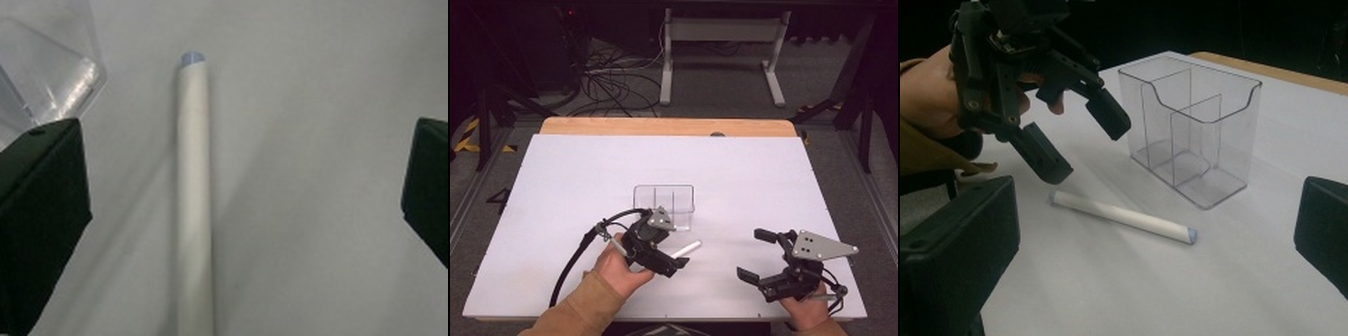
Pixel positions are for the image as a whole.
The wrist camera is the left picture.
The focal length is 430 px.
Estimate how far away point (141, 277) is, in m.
0.161
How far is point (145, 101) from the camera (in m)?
0.186
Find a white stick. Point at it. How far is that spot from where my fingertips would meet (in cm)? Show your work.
Where the fingertips would meet: at (255, 170), depth ≈ 11.2 cm
White stick: at (194, 222), depth ≈ 15.9 cm
Forward = object depth - fingertip depth = 15.9 - 11.2 = 4.7 cm
Right of the fingertips ≈ -1.8 cm
Down from the fingertips ≈ 2.0 cm
Straight-line distance = √(forward² + right² + down²) = √(4.7² + (-1.8)² + 2.0²) = 5.4 cm
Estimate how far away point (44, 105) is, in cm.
15.5
